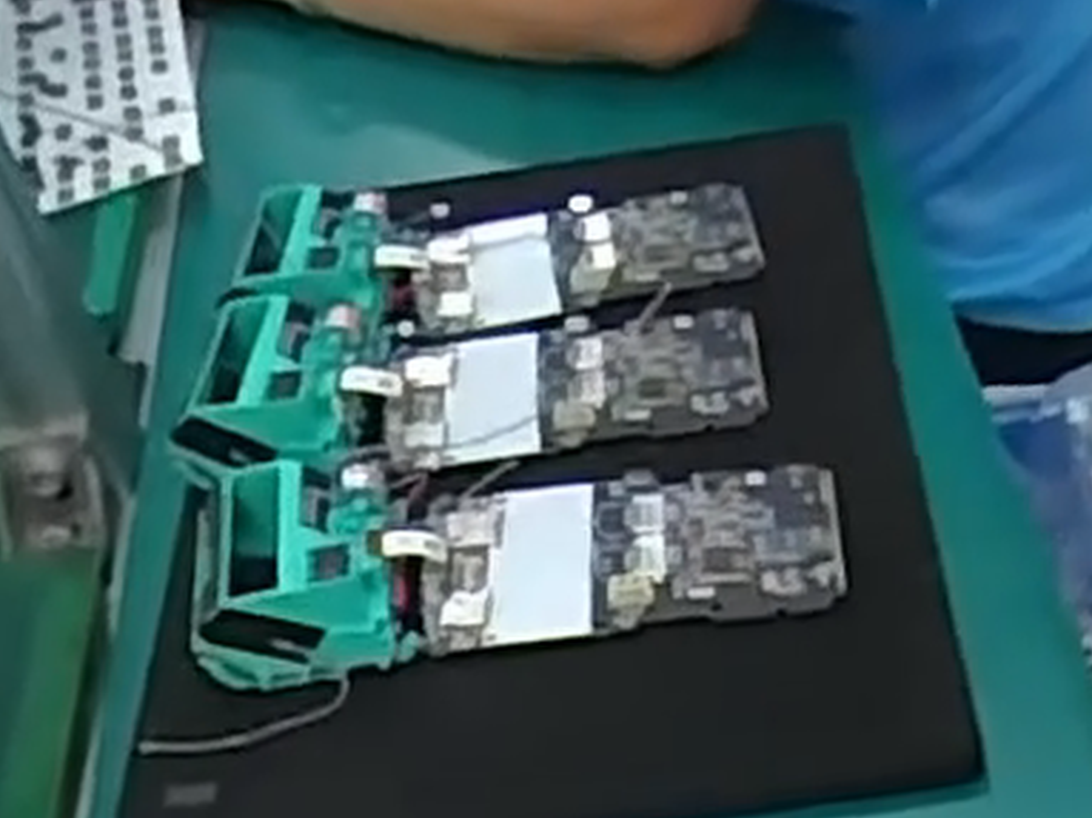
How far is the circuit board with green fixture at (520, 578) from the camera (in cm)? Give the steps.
Edge pixels: (196, 574), (849, 574)
Real span ~ 20.5 cm
Span in pixels = 849 - 196 = 653 px
Focal length ~ 1830 px
Distance from the camera = focal length * real span / span in pixels = 1830 * 20.5 / 653 = 57.5 cm
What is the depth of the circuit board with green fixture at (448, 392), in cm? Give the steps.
Edge pixels: (196, 381), (767, 399)
Real span ~ 20.1 cm
Span in pixels = sqrt((767 - 196)**2 + (399 - 381)**2) = 571 px
Distance from the camera = focal length * real span / span in pixels = 1830 * 20.1 / 571 = 64.4 cm
